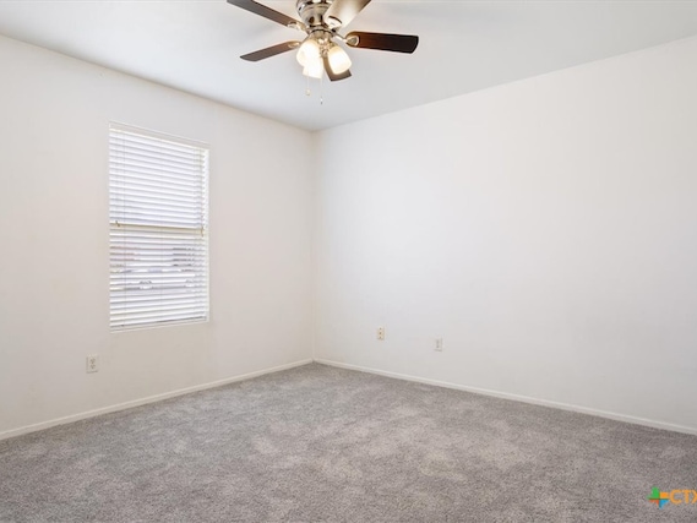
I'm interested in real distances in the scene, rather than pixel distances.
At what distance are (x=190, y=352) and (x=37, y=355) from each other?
1164mm

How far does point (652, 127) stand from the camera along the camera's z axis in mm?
3049

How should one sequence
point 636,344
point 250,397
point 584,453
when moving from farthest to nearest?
point 250,397 > point 636,344 > point 584,453

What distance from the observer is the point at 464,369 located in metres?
3.97

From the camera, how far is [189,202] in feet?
13.3

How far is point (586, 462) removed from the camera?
8.23 ft

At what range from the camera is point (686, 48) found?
2.92 meters

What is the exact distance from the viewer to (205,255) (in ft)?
13.6

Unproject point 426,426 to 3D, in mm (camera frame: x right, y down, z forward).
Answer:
(545, 1145, 3090)

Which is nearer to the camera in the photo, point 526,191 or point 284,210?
point 526,191

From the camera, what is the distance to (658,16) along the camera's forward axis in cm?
265

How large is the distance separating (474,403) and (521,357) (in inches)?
21.4

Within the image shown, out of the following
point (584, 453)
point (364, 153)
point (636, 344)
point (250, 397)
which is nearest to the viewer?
point (584, 453)

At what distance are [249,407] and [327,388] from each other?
767 millimetres

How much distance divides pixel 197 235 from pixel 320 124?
183cm

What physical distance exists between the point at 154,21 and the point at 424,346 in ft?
10.9

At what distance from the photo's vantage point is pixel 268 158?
472 centimetres

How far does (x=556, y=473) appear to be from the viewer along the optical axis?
93.9 inches

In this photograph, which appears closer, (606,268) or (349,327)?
(606,268)

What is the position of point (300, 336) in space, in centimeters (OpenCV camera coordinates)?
(-53, 84, 506)

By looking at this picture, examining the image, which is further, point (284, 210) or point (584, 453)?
point (284, 210)

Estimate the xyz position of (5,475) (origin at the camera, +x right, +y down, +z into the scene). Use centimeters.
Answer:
(-183, 115, 244)

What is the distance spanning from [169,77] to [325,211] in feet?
6.81
